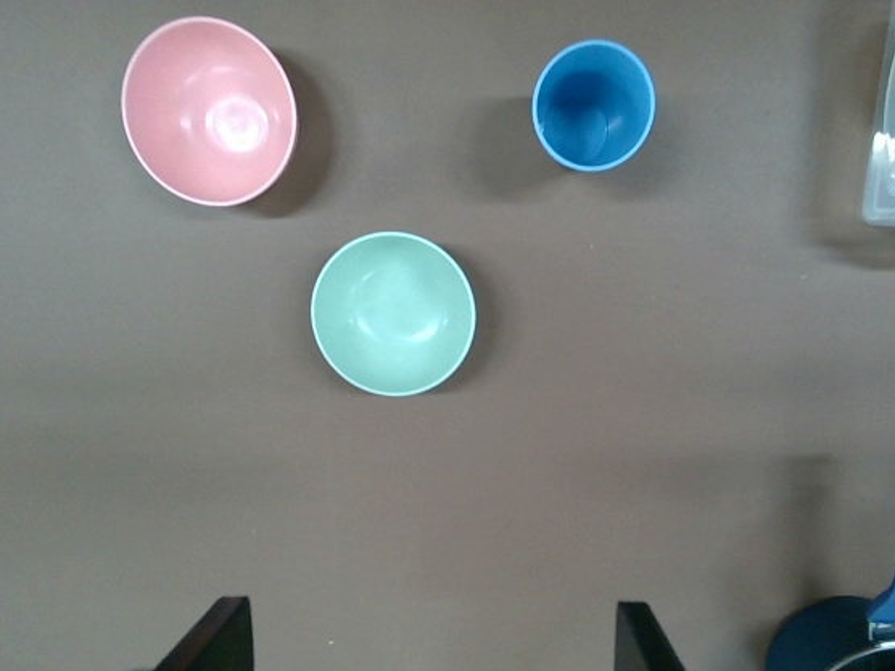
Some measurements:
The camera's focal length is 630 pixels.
Is the pale green bowl @ (x=395, y=314) narrow enough for the fingers, given they open to 220 mm? Write 1 for yes and 0 for no.

1

To bring the pale green bowl @ (x=395, y=314) to the pink bowl @ (x=208, y=111), is the motion to the right or to the left in the image?

left

Taking the blue cup as the fixed target, in which direction, right or left, must the pale green bowl @ (x=395, y=314) travel within the frame?

right

For reaching the blue cup, does the pale green bowl @ (x=395, y=314) go up or down in the picture?

up

